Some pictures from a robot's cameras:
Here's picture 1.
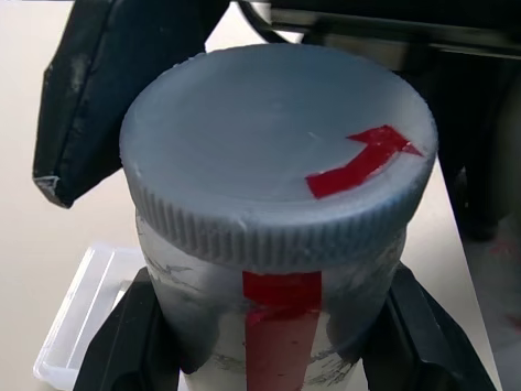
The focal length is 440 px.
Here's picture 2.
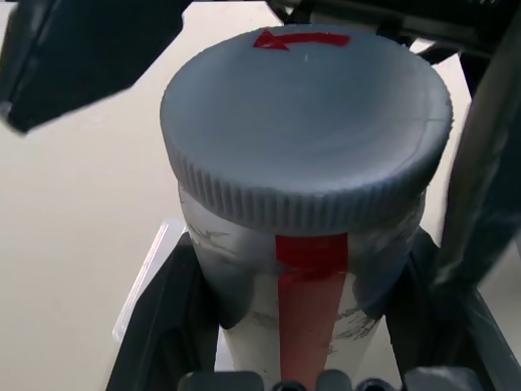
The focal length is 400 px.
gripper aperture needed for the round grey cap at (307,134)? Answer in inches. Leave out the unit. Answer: 1.9
